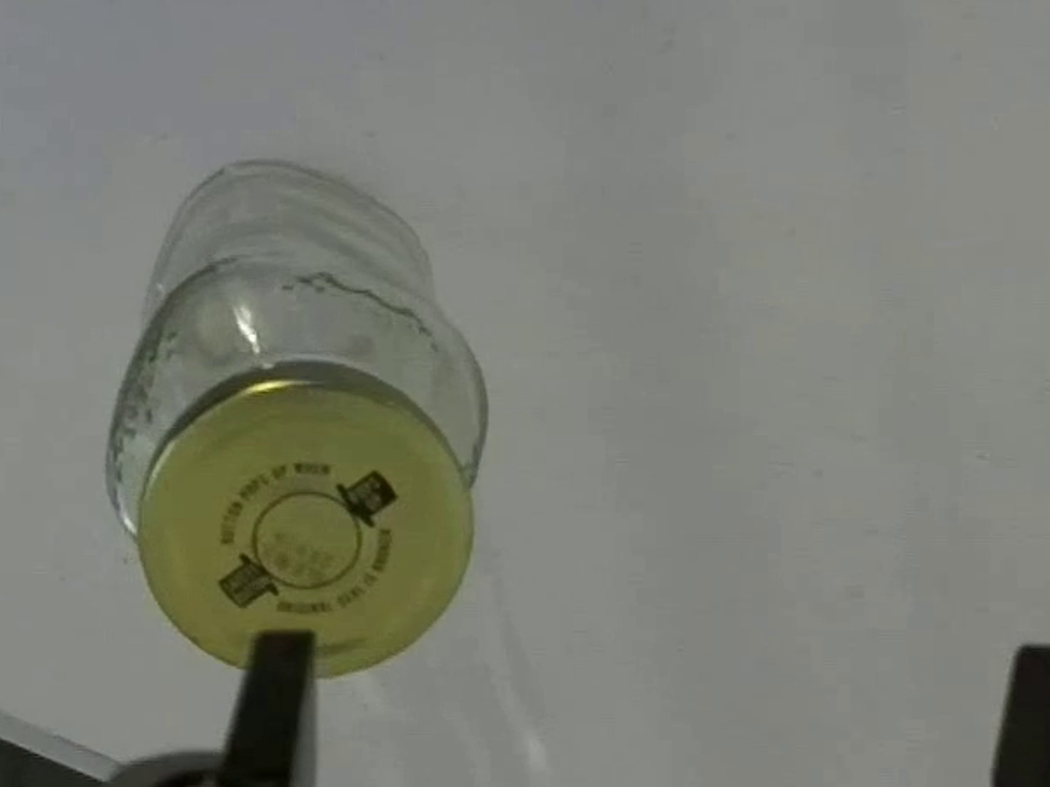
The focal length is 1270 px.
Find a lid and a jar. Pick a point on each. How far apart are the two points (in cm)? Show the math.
Lid: at (307, 503), depth ≈ 24.0 cm
Jar: at (300, 416), depth ≈ 23.5 cm
Difference in the image plane ≈ 1.6 cm
Depth difference = 24.0 − 23.5 = 0.5 cm
Total distance = √(difference in the image plane² + depth difference²) = √(1.6² + 0.5²) = 1.7 cm
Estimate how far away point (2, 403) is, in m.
0.41
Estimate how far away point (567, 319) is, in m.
0.42
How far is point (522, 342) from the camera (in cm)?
42.1
